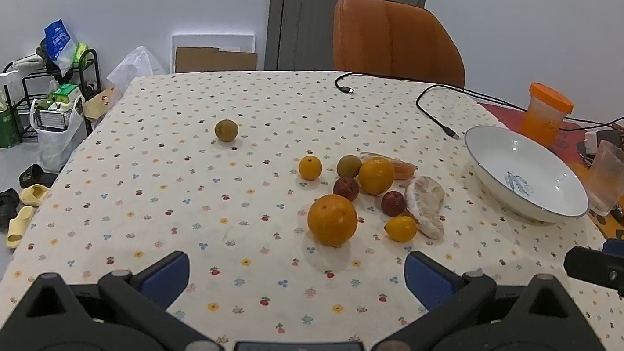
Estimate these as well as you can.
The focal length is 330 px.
**Question:** How wide does the hand have to open to take the small orange fruit at (332, 219)? Round it.
**Answer:** 4 cm

**Question:** Depth check: which is nearer the camera, the white plate at (520, 171) or the small orange fruit at (332, 219)?
**Answer:** the small orange fruit

